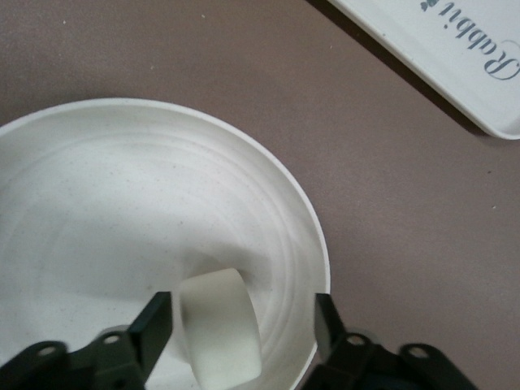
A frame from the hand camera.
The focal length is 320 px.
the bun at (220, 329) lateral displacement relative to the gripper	left by 0.9 cm
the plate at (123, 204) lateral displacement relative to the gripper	left by 6.1 cm
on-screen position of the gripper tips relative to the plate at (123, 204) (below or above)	below
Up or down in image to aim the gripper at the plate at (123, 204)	up
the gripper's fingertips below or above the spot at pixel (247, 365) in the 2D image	above
